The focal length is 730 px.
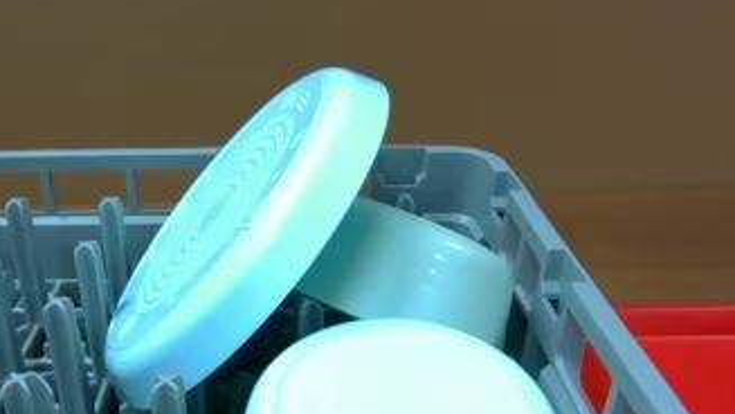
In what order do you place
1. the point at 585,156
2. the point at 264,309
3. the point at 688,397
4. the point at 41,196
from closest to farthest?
the point at 264,309, the point at 688,397, the point at 41,196, the point at 585,156

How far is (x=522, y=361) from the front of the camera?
1.136 ft

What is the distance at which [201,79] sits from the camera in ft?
1.906

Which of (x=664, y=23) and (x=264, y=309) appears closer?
(x=264, y=309)

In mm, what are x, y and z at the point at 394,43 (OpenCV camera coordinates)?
(18, -125, 591)

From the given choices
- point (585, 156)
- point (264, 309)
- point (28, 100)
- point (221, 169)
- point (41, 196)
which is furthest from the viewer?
point (585, 156)

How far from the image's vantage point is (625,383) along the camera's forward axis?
0.834ft

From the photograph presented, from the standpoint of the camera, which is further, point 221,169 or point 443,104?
point 443,104

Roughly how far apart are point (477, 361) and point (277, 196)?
3.53 inches

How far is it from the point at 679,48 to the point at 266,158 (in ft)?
1.455

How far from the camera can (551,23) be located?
601 mm

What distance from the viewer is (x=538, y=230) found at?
1.135ft

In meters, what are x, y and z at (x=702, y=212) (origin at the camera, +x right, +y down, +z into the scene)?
(0.264, 0.007, 0.623)

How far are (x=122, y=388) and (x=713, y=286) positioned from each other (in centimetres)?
39.7

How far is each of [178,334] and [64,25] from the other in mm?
382

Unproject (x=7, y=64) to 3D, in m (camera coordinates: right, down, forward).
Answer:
(-0.282, -0.113, 0.555)

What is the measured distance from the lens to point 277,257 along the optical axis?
253 mm

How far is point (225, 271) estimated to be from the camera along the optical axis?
25.5cm

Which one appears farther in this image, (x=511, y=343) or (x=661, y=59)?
(x=661, y=59)

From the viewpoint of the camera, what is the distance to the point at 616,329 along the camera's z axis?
27.4 cm

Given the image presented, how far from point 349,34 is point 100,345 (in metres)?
0.330

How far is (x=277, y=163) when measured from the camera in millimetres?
282

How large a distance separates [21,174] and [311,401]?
31.3 cm
